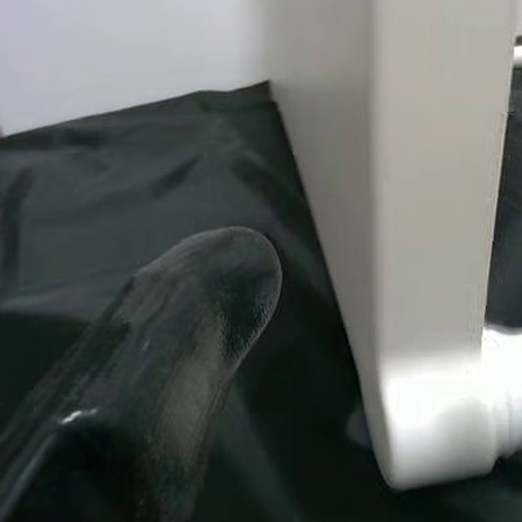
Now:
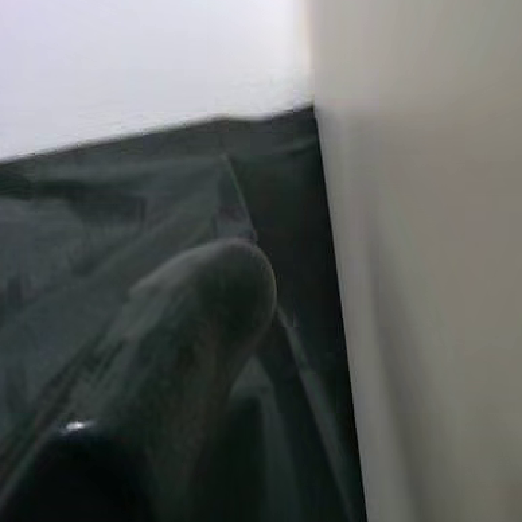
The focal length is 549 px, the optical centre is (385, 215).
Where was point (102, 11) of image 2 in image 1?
[92, 26]
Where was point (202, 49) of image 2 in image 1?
[171, 52]
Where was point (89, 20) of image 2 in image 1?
[81, 35]
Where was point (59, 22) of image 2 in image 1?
[58, 37]
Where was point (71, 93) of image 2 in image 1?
[69, 95]
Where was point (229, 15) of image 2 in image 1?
[190, 24]
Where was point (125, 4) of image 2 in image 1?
[109, 20]
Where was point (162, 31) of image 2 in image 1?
[138, 40]
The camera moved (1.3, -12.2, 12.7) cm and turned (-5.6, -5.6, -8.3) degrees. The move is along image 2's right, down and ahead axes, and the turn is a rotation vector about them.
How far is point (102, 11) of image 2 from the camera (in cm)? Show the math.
Same point in image 1: (92, 26)
Lens distortion: small
Without the rotation = (92, 26) rotated by (5.6, 5.6, 8.3) degrees = (180, -63)
Shift in x = 180 - 102 = 78 px
Pixels from centre = 180 - 385 = -205 px
Depth = (focal length × move right - pixels from centre × move ahead) / shift = (549 × 1.3 - (-205) × 12.7) / 78 = (713.7 - (-2603.5)) / 78 = 3317.2 / 78 = 42.5 cm
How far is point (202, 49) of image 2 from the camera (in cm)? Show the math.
Same point in image 1: (171, 52)
Lens distortion: small
Without the rotation = (171, 52) rotated by (5.6, 5.6, 8.3) degrees = (253, -28)
Shift in y = -28 - 49 = -77 px
Pixels from centre = -28 - 215 = -243 px
Depth = (focal length × move down - pixels from centre × move ahead) / shift = (549 × (-12.2) - (-243) × 12.7) / (-77) = (-6697.8 - (-3086.1)) / (-77) = -3611.7 / (-77) = 46.9 cm
